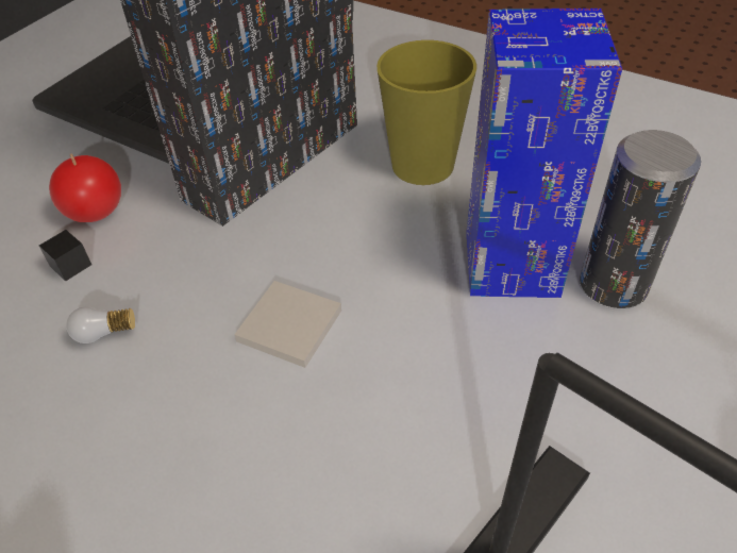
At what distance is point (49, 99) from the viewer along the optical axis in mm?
751

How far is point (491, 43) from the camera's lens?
44.1cm

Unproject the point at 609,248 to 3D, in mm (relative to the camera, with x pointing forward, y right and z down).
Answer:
(504, 173, -20)

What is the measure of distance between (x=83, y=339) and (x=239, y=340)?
117 millimetres

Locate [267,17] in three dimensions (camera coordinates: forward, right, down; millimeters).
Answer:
(551, -79, -203)

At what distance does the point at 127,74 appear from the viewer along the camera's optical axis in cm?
77.9

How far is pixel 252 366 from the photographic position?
1.699 ft

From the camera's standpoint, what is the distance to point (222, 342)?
1.751ft

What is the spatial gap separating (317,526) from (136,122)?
1.542ft

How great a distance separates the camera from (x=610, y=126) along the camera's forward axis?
706 millimetres

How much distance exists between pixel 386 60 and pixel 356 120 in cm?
11.0

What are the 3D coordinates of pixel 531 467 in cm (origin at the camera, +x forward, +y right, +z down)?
(32.4, 7.5, 8.9)

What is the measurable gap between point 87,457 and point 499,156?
0.342 metres

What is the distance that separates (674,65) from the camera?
201.4 cm

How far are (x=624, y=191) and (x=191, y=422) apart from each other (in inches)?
13.17

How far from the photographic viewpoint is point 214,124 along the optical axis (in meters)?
0.558

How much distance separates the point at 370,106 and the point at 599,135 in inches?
13.61

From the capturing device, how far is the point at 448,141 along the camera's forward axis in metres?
0.617
